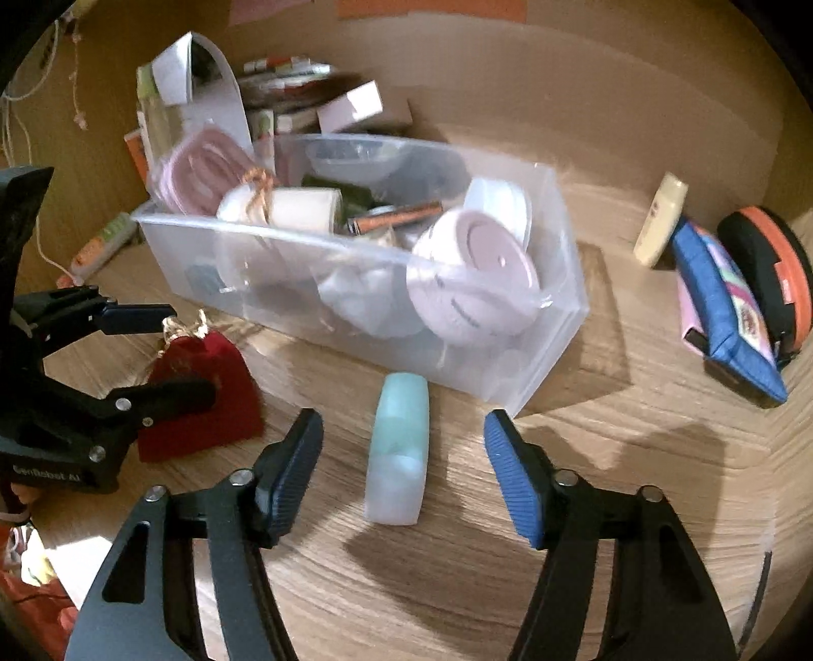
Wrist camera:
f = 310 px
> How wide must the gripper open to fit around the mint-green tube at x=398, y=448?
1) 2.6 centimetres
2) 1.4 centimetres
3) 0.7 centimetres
1)
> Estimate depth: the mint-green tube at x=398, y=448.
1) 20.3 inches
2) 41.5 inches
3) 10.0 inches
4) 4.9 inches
4)
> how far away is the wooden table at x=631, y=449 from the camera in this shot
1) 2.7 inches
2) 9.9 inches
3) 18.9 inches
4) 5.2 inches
4)
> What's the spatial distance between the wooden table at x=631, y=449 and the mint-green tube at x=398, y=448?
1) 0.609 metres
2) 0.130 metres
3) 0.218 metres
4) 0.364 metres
2)
